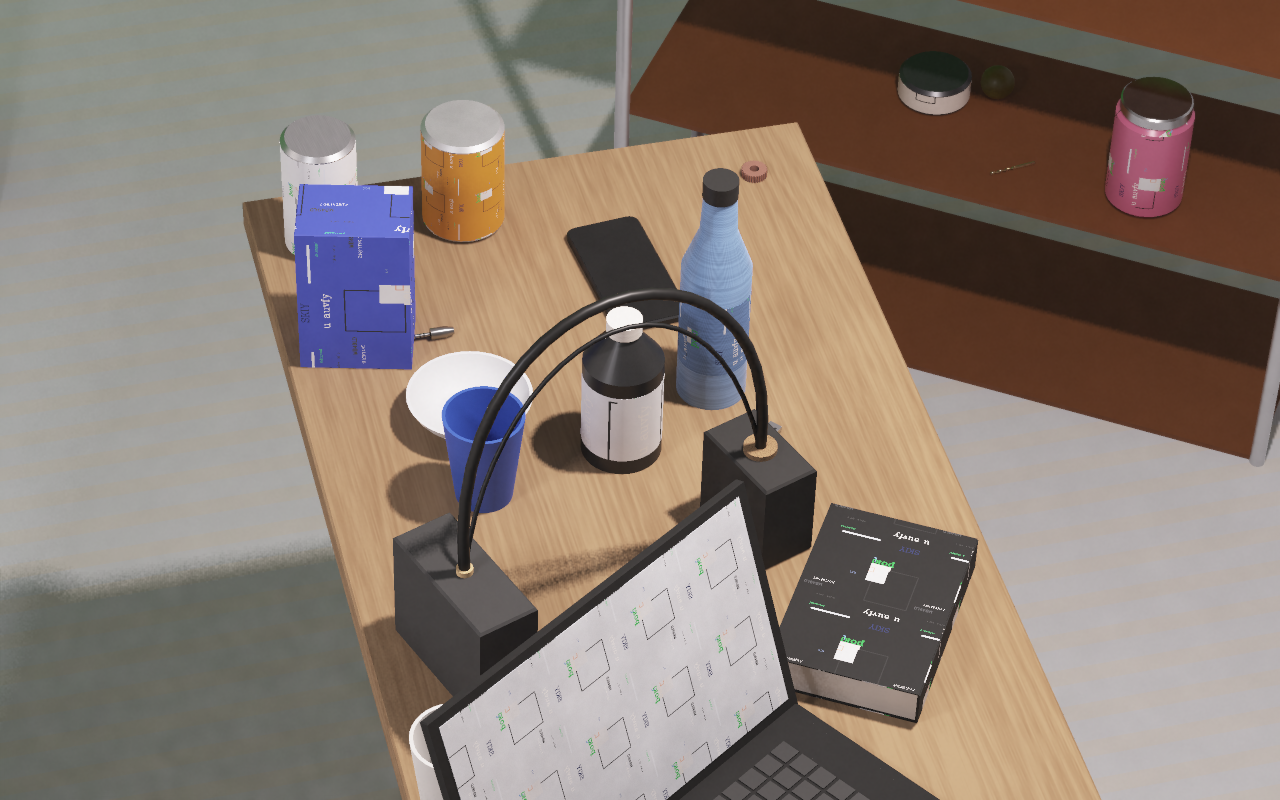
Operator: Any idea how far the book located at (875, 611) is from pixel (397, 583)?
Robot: Approximately 38 centimetres.
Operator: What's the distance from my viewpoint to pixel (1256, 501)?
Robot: Approximately 440 centimetres.
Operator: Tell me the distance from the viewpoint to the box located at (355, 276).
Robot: Approximately 321 centimetres.
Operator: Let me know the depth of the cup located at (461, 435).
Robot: Approximately 315 centimetres.
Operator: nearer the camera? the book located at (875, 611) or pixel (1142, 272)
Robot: The book located at (875, 611).
